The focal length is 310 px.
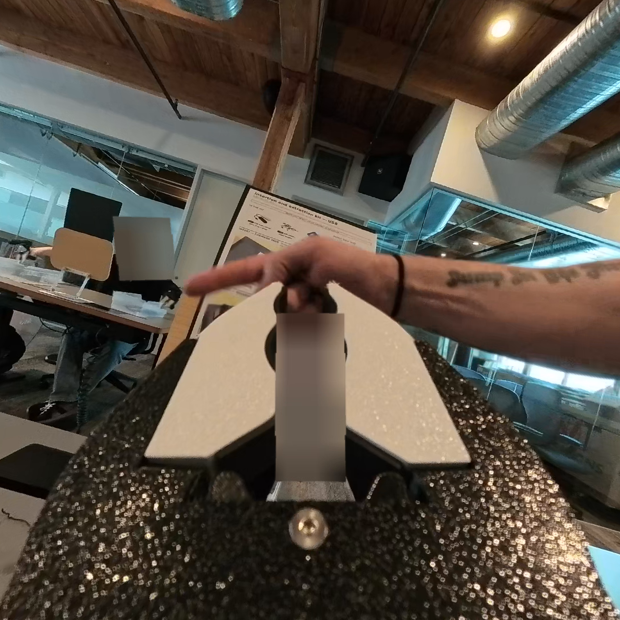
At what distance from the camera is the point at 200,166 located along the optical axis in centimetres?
385.7

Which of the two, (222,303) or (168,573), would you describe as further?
(222,303)

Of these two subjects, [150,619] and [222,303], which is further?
[222,303]

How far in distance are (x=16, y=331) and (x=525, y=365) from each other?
16.934 ft

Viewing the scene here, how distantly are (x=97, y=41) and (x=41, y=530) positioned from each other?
215.73 inches

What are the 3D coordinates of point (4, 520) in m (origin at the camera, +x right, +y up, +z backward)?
(-0.384, -0.265, -0.389)

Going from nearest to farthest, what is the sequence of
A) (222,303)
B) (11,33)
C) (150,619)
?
(150,619), (222,303), (11,33)

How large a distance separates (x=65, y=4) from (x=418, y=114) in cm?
393.8

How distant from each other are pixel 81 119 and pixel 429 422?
5241 mm

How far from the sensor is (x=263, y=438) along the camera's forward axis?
0.225 feet

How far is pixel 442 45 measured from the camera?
2.59 metres

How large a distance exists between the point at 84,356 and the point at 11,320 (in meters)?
0.68

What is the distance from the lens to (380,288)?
0.24m

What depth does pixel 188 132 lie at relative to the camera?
3.87m

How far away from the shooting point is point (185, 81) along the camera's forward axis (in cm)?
376.0

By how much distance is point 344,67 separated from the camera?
2.68m

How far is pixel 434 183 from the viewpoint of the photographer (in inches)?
105.64

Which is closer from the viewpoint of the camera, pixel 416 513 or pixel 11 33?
pixel 416 513

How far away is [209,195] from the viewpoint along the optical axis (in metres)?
3.95

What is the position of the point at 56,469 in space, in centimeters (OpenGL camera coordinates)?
(-41.1, -25.8, -50.2)

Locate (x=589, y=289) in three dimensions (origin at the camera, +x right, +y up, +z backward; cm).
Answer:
(19.1, 1.4, -21.8)

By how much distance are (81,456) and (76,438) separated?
707 mm

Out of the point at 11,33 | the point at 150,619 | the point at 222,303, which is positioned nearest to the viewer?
the point at 150,619
